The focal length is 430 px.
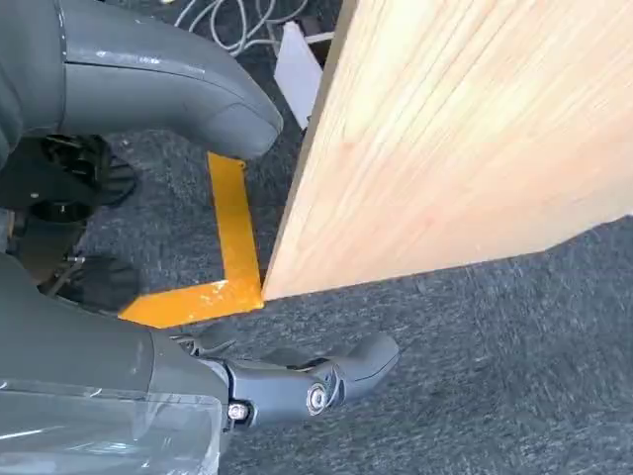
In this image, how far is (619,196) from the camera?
0.65 m

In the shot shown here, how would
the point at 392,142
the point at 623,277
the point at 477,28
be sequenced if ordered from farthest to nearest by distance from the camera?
the point at 623,277, the point at 392,142, the point at 477,28

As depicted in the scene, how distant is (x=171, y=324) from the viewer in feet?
2.43

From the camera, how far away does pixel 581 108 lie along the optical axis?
363 mm

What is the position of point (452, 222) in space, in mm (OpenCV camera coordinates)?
(179, -20, 583)

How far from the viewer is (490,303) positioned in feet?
2.87

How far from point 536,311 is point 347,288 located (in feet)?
1.28

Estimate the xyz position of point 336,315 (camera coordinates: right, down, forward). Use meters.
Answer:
(0.036, 0.145, 0.805)

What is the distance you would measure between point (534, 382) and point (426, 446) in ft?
0.83

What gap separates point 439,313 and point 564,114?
542mm

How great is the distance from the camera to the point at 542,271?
929 mm

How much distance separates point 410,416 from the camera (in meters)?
0.77

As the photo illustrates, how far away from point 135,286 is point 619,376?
3.114ft

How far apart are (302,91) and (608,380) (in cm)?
83.7

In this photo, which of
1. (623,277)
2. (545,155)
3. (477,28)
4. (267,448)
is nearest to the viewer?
(477,28)

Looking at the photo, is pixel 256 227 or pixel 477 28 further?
pixel 256 227

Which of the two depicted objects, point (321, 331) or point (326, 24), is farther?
point (326, 24)

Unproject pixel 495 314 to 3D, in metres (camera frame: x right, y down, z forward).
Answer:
(0.350, 0.152, 0.870)

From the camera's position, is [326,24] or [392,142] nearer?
[392,142]

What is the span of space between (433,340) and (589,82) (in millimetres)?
585

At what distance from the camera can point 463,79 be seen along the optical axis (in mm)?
285

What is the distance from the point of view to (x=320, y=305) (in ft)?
2.65

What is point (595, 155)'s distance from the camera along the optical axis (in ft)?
1.56
